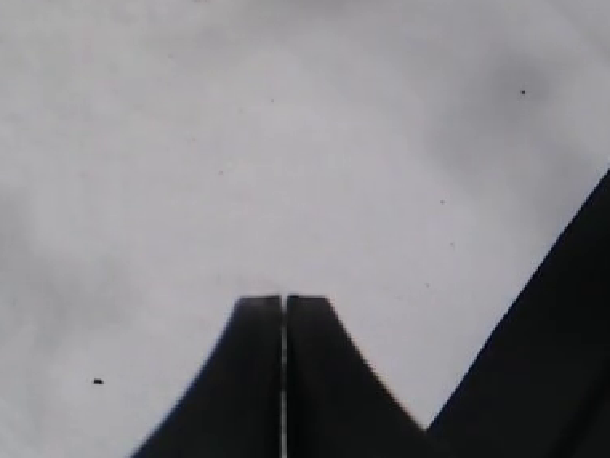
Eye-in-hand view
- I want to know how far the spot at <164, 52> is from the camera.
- Around 39.5 centimeters.
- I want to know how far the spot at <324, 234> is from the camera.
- Around 39.9 centimeters.
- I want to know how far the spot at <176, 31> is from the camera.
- Around 40.2 centimeters.
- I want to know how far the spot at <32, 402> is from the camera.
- Around 32.0 centimeters.
